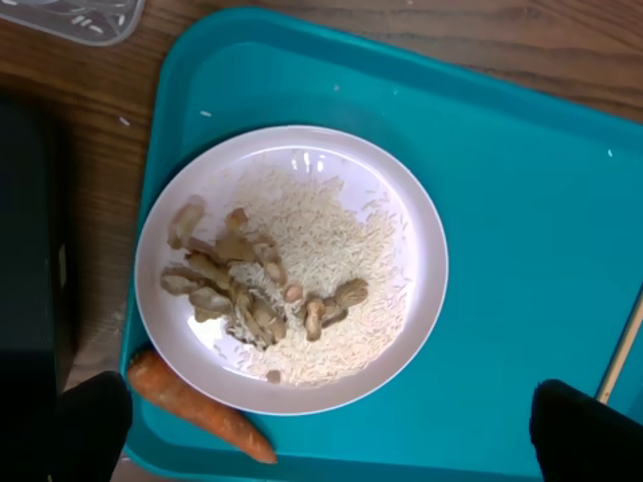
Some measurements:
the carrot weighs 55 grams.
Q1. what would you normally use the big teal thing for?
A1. it's a tray, normally used for carrying or holding food and dishes.

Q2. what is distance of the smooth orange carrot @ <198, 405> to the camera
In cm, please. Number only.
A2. 27.4

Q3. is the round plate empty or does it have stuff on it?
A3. it has stuff on it, including a pile of rice.

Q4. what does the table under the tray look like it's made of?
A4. it looks like it's made of wood.

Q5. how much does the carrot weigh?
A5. the carrot weighs 55 grams.

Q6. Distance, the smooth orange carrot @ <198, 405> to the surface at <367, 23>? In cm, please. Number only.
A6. 24.9

